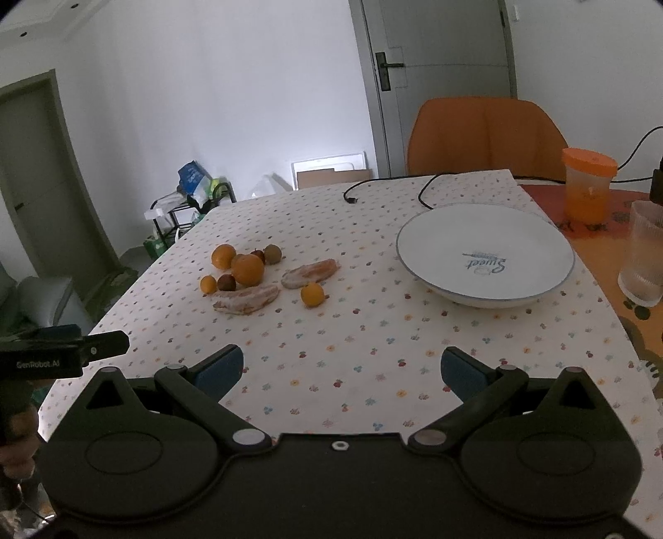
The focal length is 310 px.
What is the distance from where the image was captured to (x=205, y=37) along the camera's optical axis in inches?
53.79

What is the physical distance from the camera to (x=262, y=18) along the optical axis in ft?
4.243

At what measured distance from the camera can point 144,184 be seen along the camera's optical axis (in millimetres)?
2010

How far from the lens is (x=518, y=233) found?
0.348m

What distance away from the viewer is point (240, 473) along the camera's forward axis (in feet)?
0.147

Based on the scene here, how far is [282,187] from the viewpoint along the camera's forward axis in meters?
1.815

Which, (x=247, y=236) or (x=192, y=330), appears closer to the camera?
(x=192, y=330)

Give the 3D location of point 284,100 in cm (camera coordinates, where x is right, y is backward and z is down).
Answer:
(-33.7, -159.9, -103.2)

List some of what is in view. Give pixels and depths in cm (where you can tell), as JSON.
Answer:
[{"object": "black cable", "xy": [389, 179]}, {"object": "white plate", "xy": [485, 248], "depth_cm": 35.5}, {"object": "table", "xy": [373, 373], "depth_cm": 24.9}]

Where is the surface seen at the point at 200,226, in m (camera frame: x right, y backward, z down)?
(-0.307, -0.620, -0.107)

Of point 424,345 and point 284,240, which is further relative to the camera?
point 284,240

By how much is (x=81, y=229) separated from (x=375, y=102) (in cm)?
251.0

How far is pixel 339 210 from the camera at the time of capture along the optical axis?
0.536 meters

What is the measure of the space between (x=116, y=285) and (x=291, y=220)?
2305 mm

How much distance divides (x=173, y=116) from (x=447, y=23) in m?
1.819

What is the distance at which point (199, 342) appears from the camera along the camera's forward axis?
0.315 meters

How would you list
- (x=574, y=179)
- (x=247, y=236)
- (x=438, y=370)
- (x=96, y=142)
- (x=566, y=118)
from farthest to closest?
(x=96, y=142)
(x=566, y=118)
(x=247, y=236)
(x=574, y=179)
(x=438, y=370)

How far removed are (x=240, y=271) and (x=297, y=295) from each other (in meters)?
0.081
